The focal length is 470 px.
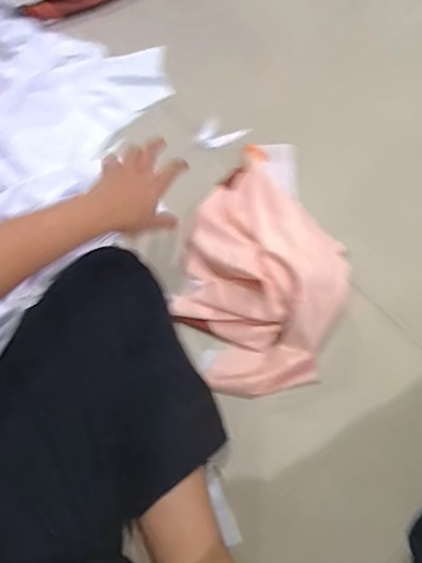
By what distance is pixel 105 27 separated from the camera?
95.5cm

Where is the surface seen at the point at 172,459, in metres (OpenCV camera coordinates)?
(-0.041, 0.196, 0.524)

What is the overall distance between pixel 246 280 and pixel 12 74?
551 millimetres

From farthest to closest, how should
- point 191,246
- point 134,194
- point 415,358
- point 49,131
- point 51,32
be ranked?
point 51,32
point 49,131
point 191,246
point 415,358
point 134,194

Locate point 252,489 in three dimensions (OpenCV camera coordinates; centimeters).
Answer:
(5.0, 24.4, 54.8)

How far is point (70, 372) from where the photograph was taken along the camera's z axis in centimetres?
52.8

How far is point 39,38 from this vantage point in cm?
92.3

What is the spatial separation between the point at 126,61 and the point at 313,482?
76.9 cm

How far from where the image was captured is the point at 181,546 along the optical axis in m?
0.472

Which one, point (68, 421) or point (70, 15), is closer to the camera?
point (68, 421)

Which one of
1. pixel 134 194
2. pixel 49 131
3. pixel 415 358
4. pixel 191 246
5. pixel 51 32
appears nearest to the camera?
pixel 134 194

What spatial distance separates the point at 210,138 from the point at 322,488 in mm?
553

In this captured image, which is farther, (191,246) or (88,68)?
(88,68)

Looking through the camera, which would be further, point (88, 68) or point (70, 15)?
point (70, 15)

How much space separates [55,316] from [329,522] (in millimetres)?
380

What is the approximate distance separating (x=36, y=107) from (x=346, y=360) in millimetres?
643

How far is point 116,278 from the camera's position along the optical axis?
55.1 centimetres

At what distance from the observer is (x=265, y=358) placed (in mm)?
607

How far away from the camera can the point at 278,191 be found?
698 millimetres

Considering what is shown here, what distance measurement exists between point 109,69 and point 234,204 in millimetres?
382

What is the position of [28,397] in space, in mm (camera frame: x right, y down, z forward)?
(-189, 122, 513)

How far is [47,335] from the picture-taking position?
53.3 cm

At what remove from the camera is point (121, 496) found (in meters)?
0.500
